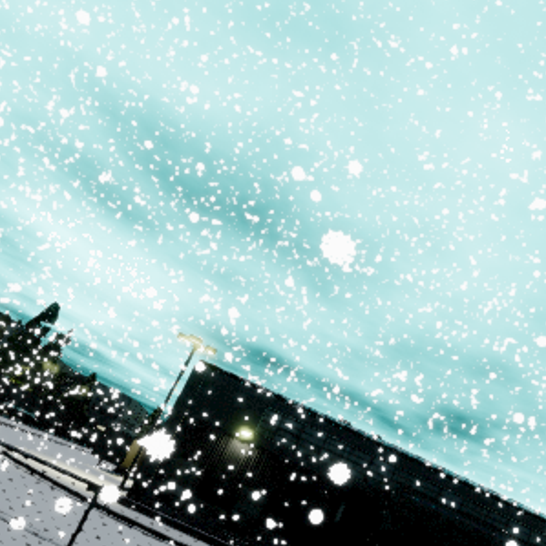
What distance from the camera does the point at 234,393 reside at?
2943cm

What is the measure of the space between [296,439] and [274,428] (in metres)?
1.25

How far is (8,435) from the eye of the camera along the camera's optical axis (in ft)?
148

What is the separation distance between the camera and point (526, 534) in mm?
27032

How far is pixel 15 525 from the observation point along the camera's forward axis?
7032mm

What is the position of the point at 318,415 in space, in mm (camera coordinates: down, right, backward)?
(7554, 2410, -28948)

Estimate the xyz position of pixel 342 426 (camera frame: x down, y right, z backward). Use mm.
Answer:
(8102, 3616, -28746)

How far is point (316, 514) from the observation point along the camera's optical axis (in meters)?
6.29

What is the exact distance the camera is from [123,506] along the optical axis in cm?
2668

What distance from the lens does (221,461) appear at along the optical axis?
28.1 meters

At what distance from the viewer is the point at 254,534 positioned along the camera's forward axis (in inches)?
1053

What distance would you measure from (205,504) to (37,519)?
42.4 ft

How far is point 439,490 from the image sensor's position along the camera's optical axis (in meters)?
27.8

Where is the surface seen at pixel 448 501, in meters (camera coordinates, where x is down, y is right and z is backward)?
(11.89, 9.02, -27.64)
